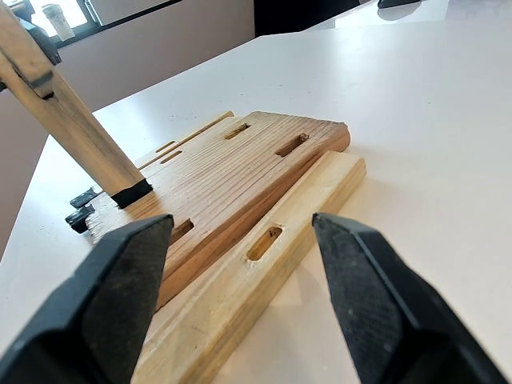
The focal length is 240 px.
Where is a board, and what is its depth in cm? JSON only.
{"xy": [189, 348], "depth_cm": 11.6}
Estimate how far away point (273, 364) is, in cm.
12.2
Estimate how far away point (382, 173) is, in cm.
19.7
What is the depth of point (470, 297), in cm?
12.0
